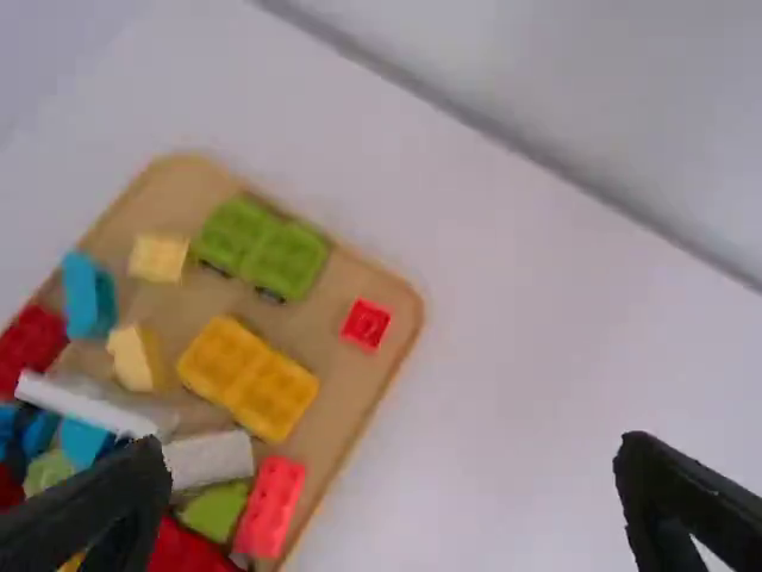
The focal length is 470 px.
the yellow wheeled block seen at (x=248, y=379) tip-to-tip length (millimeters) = 99
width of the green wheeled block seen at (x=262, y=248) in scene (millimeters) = 103
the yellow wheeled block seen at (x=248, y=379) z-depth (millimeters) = 342
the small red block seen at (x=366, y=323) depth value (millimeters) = 370
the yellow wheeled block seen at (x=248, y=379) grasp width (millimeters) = 54
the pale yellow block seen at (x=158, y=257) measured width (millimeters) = 44
